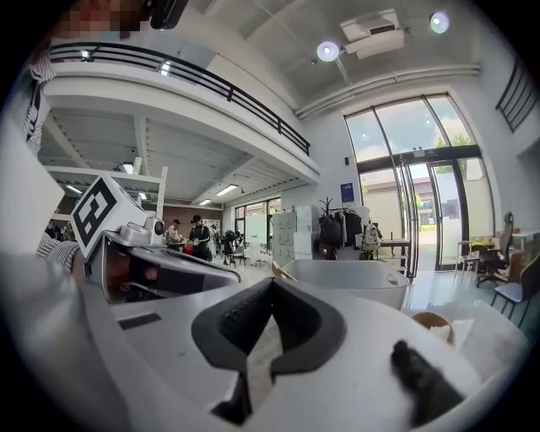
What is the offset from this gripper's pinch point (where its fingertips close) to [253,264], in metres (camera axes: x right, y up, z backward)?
(-0.730, -1.786, -4.487)

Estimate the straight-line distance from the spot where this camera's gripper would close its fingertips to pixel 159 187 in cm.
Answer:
143.7

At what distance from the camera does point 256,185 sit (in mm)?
4326

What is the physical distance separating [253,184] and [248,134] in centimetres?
247.3

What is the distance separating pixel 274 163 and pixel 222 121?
48.82 inches

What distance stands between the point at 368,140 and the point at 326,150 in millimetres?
1214

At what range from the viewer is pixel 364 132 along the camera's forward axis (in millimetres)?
2763

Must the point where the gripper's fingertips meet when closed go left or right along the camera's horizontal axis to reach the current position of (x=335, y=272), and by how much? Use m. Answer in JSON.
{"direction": "right", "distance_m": 0.265}

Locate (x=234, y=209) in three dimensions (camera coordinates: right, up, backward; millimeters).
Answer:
(-1573, 255, -5120)

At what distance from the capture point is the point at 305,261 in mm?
527

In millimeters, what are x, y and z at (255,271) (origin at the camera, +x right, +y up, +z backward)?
(-572, -1780, -3866)

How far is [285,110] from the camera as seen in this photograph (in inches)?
125.56

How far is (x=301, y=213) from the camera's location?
3251 millimetres

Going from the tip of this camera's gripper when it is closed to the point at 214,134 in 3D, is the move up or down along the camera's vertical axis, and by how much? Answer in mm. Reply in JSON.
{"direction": "up", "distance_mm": 1188}

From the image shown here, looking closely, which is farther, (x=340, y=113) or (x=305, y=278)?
(x=340, y=113)

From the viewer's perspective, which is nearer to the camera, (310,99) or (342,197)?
(342,197)

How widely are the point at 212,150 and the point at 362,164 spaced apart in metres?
3.605

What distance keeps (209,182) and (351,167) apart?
13.725 ft

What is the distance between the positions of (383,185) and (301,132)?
291.8 cm

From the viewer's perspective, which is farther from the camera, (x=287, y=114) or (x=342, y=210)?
(x=287, y=114)

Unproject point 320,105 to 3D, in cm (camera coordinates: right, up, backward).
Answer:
(143.7, 336.0, -303.0)

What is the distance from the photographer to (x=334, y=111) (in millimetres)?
3092

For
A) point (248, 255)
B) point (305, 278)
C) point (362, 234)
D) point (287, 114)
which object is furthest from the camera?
point (248, 255)

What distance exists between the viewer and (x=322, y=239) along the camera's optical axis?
2543mm

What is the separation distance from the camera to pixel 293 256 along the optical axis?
3.302m

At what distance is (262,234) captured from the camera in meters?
4.846

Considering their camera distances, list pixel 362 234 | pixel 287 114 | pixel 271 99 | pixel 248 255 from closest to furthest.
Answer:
pixel 362 234 → pixel 271 99 → pixel 287 114 → pixel 248 255
